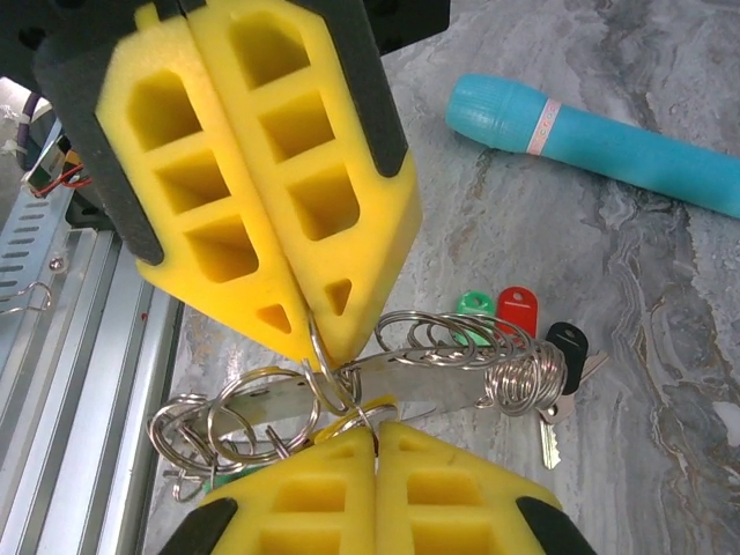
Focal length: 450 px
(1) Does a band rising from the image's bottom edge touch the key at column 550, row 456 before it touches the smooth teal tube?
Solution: Yes
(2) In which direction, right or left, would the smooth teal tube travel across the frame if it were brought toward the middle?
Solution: Left
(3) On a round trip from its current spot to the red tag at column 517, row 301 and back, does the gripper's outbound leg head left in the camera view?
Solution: No
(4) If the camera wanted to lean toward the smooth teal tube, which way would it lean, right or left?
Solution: Right
